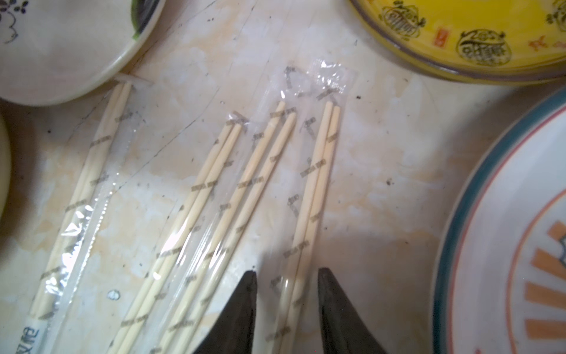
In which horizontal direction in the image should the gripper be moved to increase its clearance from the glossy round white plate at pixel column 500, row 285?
left

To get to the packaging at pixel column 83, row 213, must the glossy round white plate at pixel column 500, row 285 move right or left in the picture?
left

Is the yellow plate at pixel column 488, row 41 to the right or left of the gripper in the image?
right

